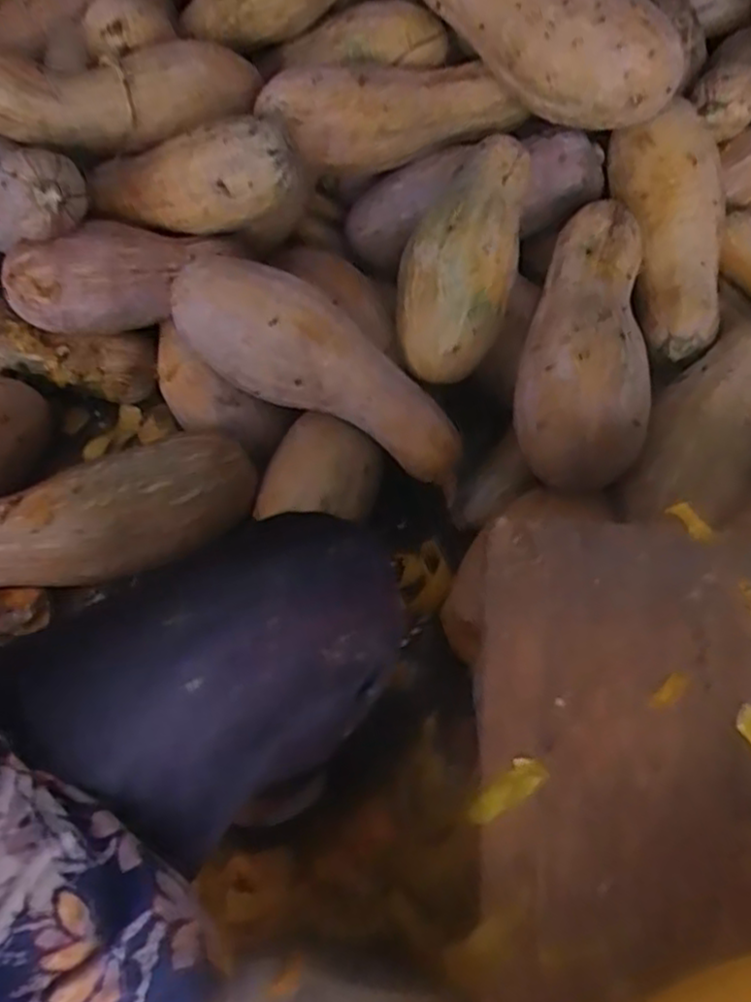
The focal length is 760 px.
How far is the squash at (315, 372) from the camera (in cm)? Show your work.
Endpoints: (170, 290), (459, 435)
Actual span ≈ 34.3 cm
Span in the image = √((459 − 170)² + (435 − 290)²) = 323 px
Distance from the camera = focal length × actual span ÷ span in the image = 760 × 34.3 ÷ 323 = 80.7 cm
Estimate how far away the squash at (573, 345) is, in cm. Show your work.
Endpoints: (585, 205), (585, 493)
Actual span ≈ 30.8 cm
Span in the image = 493 − 205 = 288 px
Distance from the camera = focal length × actual span ÷ span in the image = 760 × 30.8 ÷ 288 = 81.3 cm
